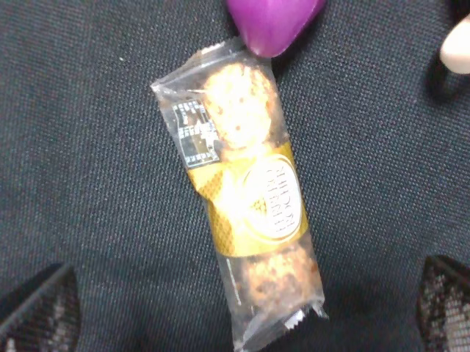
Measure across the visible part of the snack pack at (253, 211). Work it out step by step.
Real size ≈ 13.4 cm
Opposite edges: (202, 49), (290, 328)
Size in the image = √((290 − 202)² + (328 − 49)²) = 293 px
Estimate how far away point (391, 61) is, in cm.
20.3
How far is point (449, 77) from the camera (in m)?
0.205
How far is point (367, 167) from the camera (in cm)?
21.5
